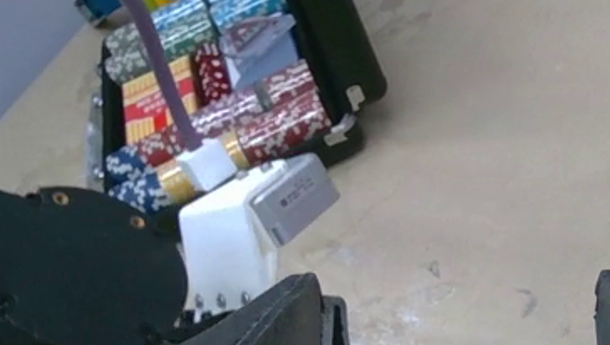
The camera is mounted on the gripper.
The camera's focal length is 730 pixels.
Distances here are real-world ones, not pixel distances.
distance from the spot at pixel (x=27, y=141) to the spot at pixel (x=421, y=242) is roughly 18.6 inches
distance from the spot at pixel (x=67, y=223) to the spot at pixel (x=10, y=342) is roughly 1.4 inches
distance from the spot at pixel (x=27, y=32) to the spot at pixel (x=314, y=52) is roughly 17.9 inches
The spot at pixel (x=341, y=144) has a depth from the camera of 22.1 inches.
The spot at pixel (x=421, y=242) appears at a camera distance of 19.2 inches.
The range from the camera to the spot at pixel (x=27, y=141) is 31.4 inches.
